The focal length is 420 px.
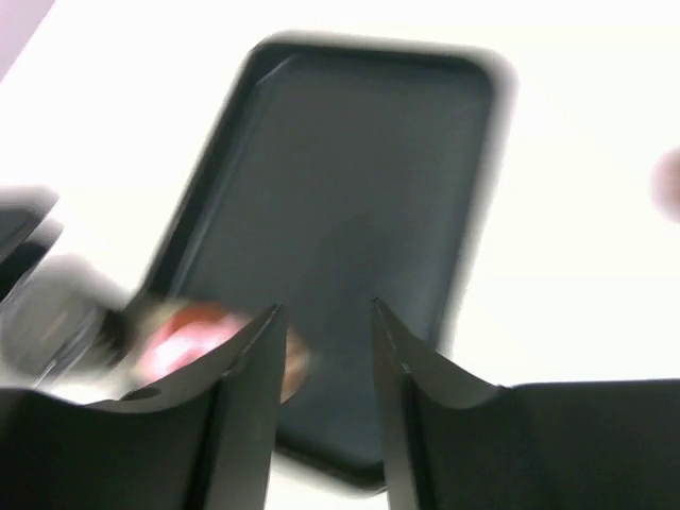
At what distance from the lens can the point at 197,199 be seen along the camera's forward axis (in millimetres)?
360

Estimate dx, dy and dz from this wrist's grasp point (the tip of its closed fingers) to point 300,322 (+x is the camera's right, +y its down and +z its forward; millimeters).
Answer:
(-27, 30, 172)

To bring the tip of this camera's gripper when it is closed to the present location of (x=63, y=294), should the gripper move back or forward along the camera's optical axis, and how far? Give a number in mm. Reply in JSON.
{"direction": "forward", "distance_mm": 59}

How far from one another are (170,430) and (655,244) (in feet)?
1.089

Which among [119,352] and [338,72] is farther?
[338,72]

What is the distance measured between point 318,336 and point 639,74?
327mm

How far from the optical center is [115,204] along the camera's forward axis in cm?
39.5

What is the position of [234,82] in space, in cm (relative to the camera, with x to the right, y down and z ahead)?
(-10.7, -17.5, 41.2)

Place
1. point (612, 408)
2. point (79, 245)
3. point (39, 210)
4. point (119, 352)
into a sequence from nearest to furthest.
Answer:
point (612, 408) < point (119, 352) < point (39, 210) < point (79, 245)

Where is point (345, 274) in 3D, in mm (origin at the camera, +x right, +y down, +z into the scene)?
(3, 12, 326)

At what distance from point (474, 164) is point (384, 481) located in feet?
0.793

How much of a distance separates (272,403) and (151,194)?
311 mm

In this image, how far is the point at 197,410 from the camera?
7.6 centimetres

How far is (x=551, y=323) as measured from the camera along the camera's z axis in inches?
11.20

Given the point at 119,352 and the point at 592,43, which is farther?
the point at 592,43

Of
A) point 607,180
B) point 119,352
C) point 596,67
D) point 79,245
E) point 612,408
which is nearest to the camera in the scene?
point 612,408

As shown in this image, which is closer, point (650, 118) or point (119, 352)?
point (119, 352)

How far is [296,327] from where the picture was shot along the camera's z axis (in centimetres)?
32.0

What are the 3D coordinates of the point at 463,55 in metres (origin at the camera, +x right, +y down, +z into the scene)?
(0.100, -0.167, 0.341)

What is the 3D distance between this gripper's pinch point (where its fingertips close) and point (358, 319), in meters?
0.166

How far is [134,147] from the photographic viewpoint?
16.26 inches

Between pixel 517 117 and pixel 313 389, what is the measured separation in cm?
26.9

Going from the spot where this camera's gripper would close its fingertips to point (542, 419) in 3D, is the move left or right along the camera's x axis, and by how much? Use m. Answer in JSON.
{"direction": "right", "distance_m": 0.024}

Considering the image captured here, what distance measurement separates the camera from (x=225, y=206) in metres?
0.368

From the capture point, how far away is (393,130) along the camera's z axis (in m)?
0.358

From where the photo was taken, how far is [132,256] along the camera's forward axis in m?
0.372

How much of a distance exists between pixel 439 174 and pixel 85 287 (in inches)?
10.14
